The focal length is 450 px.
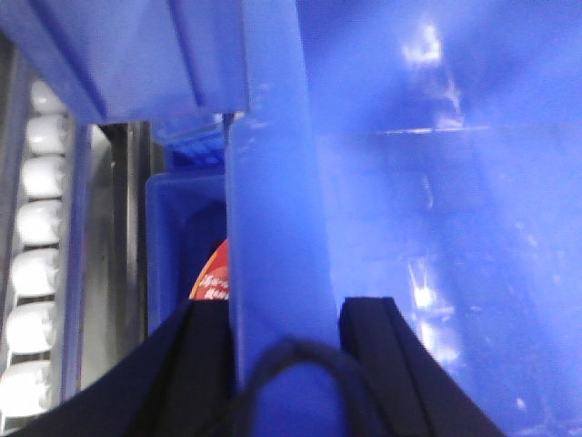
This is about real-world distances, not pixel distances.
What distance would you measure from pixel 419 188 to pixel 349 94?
84 millimetres

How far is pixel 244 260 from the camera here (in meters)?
0.103

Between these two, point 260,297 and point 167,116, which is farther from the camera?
point 167,116

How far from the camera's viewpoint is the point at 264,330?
0.092 m

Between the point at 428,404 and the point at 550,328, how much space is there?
0.251 m

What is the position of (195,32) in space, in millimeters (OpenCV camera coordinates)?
(-46, -89, 243)

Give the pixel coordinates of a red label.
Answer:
(213, 279)

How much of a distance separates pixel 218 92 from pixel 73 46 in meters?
0.085

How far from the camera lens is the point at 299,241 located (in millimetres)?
109

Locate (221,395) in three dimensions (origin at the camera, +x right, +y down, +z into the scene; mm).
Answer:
(-10, 35, 80)

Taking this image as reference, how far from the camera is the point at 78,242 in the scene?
0.320 m

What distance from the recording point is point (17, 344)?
286 mm

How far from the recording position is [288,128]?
12.8 centimetres

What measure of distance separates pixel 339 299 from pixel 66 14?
215 mm

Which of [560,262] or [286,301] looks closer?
[286,301]

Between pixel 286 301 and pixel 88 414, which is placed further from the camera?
pixel 286 301

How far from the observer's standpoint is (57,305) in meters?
0.298

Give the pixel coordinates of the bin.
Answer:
(186, 228)

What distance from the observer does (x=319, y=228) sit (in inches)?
4.42
